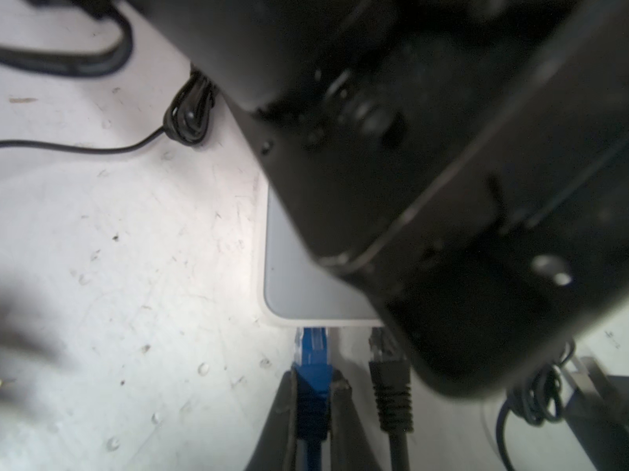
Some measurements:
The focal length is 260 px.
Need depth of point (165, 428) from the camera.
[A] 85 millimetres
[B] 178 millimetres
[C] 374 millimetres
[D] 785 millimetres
[A]
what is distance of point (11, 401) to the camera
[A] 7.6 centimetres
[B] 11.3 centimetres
[A]
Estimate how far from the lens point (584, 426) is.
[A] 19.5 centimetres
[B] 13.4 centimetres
[B]
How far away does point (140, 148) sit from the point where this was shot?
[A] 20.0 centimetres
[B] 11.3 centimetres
[B]
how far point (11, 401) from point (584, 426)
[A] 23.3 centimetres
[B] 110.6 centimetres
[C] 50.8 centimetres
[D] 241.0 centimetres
[A]
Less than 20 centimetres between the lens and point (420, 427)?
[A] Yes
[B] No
[A]
